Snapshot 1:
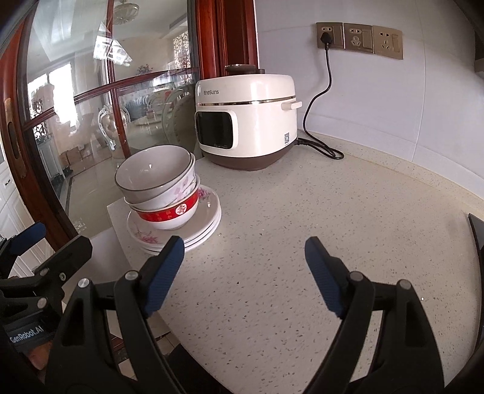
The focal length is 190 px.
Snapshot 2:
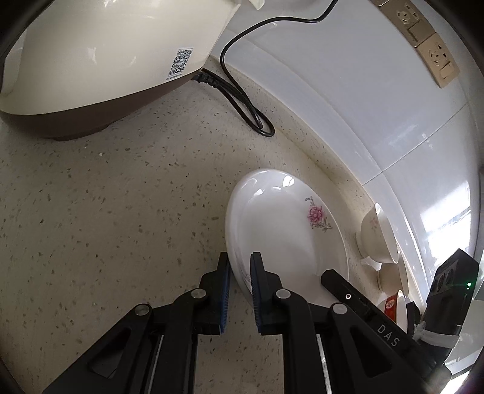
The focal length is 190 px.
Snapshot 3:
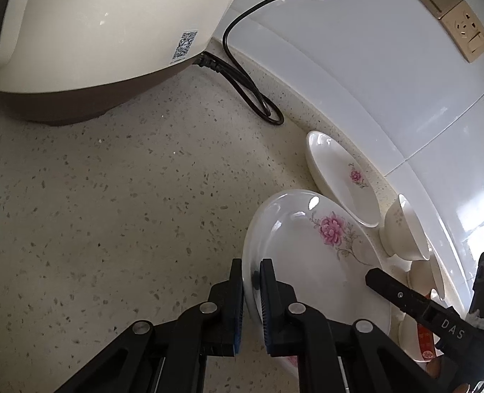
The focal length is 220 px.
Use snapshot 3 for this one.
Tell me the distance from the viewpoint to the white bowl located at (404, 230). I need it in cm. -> 22.9 cm
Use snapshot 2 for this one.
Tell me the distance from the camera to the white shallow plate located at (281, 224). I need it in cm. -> 15.9 cm
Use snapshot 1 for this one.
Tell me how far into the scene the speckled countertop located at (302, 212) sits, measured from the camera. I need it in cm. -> 30.0 cm
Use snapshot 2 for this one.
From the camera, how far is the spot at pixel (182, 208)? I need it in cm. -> 13.1 cm
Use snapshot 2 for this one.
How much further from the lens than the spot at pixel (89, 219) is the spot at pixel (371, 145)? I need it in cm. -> 17.4 cm
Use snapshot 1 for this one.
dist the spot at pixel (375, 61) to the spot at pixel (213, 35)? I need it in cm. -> 51.4 cm
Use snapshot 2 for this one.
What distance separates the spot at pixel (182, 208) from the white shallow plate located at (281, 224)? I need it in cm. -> 8.4 cm
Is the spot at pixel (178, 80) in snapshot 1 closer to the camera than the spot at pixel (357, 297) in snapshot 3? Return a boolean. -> false
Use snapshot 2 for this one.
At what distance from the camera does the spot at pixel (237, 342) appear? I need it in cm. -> 10.3 cm
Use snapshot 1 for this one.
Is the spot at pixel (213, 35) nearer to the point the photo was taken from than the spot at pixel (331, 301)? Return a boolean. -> false
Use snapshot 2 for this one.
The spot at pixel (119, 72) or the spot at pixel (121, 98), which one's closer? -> the spot at pixel (119, 72)
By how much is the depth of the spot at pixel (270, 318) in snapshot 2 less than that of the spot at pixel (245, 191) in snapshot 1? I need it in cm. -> 29.9 cm
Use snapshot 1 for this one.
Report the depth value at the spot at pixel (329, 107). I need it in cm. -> 46.3 cm
